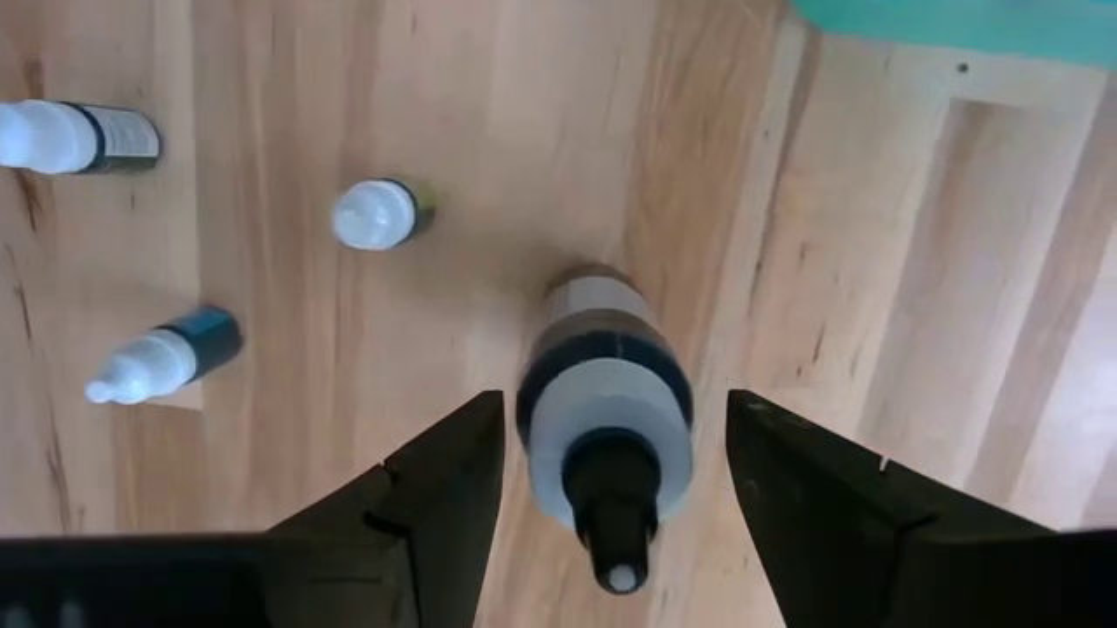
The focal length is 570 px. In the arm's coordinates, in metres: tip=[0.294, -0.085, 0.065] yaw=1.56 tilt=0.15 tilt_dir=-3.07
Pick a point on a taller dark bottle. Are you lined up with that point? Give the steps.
Taller dark bottle: pixel (606, 410)
Going straight down, the gripper lands at: (620, 411)
Gap right in the picture ~ -0.004 m
Gap up in the picture ~ 0.007 m
Picture right, in the arm's axes = (cos(yaw), sin(yaw)) = (cos(1.56), sin(1.56)) = (0.011, 1.000)
Picture up, in the arm's axes = (-sin(yaw), cos(yaw)) = (-1.000, 0.011)
Move = gap right * picture right + gap up * picture up = -0.004 * (0.011, 1.000) + 0.007 * (-1.000, 0.011) = (-0.007, -0.004) m
Target = tip + move = (0.294, -0.085) + (-0.007, -0.004) = (0.287, -0.089) m
Length of the move = sqrt((-0.007)**2 + (-0.004)**2) = 0.008 m
Lined up (within 0.02 m)? 0.008 < 0.02, so yes
